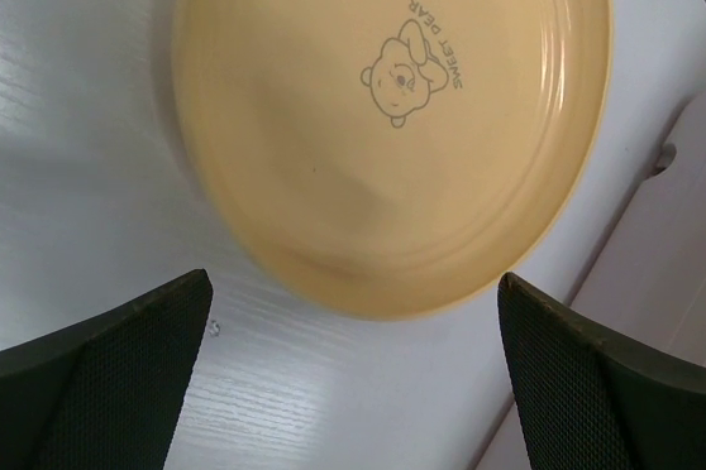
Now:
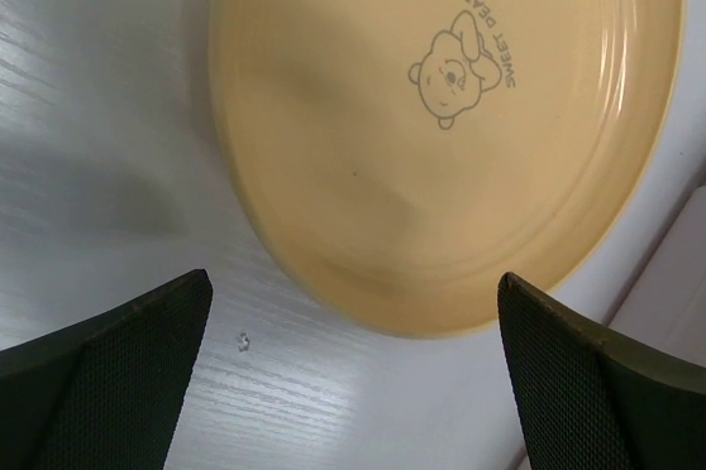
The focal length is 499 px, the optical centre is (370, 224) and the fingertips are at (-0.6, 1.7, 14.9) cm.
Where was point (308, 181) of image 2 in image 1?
[271, 177]
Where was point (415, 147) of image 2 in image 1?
[370, 144]
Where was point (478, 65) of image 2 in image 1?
[426, 68]
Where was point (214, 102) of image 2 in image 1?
[178, 103]
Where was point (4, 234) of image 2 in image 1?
out of view
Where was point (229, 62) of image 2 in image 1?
[192, 66]
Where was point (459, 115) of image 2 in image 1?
[410, 114]
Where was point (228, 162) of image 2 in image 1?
[193, 161]
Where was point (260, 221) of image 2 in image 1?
[225, 214]
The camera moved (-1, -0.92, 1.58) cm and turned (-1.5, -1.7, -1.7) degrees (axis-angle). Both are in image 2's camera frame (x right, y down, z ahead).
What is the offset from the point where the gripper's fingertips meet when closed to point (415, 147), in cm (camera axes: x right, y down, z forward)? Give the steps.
Match in image 1: (370, 144)
Lens distortion: small
Corrected for the turn = (370, 144) rotated by (1.5, 1.7, 1.7) degrees = (387, 131)
Shift in x = 387 − 415 = -28 px
Pixels from centre = 387 − 370 = 17 px
Depth = (focal length × move right − pixels from centre × move ahead) / shift = (499 × (-1) − 17 × 1.58) / (-28) = (-499 − 26.86) / (-28) = -525.86 / (-28) = 18.8 cm
Right of the camera = (x − centre x) × depth / focal length = (415 − 370) × 18.8 / 499 = 1.7 cm
Down from the camera = (y − centre y) × depth / focal length = (147 − 224) × 18.8 / 499 = -2.9 cm
From the fingertips = (right, down, depth) − fingertips = (1.7, -2.9, 18.8) − (-0.6, 1.7, 14.9) = (2.3, -4.6, 3.9) cm
Between the fingers? no
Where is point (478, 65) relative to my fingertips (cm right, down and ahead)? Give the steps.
Match in image 1: (426, 68)
Lens distortion: small
Corrected for the turn = (426, 68) rotated by (1.5, 1.7, 1.7) degrees = (446, 55)
Shift in x = 446 − 478 = -32 px
Pixels from centre = 446 − 370 = 76 px
Depth = (focal length × move right − pixels from centre × move ahead) / shift = (499 × (-1) − 76 × 1.58) / (-32) = (-499 − 120.08) / (-32) = -619.08 / (-32) = 19.3 cm
Right of the camera = (x − centre x) × depth / focal length = (478 − 370) × 19.3 / 499 = 4.2 cm
Down from the camera = (y − centre y) × depth / focal length = (65 − 224) × 19.3 / 499 = -6.1 cm
From the fingertips = (right, down, depth) − fingertips = (4.2, -6.1, 19.3) − (-0.6, 1.7, 14.9) = (4.8, -7.8, 4.4) cm
Between the fingers? no
